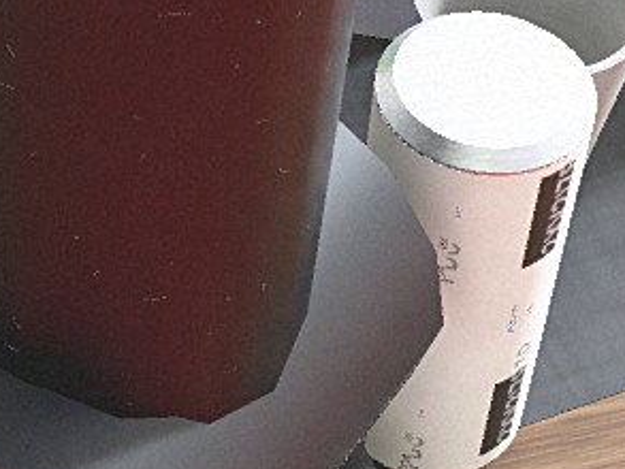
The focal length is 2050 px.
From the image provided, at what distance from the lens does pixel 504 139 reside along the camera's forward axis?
0.469 metres

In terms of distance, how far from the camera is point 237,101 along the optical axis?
339mm

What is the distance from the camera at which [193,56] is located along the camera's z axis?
0.327m

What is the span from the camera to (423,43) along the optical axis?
488 millimetres
